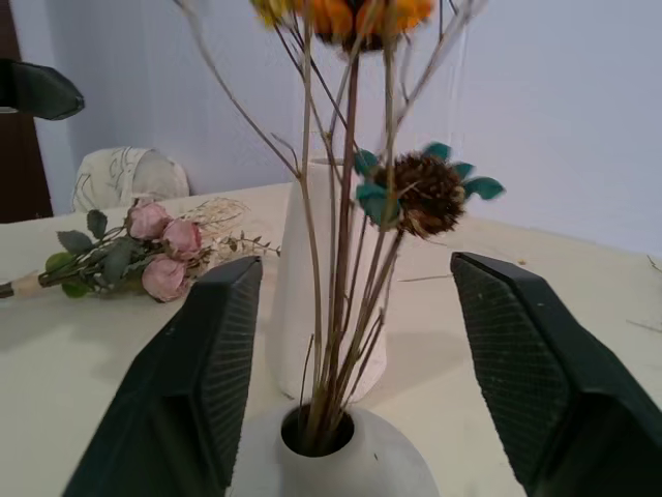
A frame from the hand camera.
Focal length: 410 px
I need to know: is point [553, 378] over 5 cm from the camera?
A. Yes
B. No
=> A
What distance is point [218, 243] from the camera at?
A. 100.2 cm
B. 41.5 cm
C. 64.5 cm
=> B
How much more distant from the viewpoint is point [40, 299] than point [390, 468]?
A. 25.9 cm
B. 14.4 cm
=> A
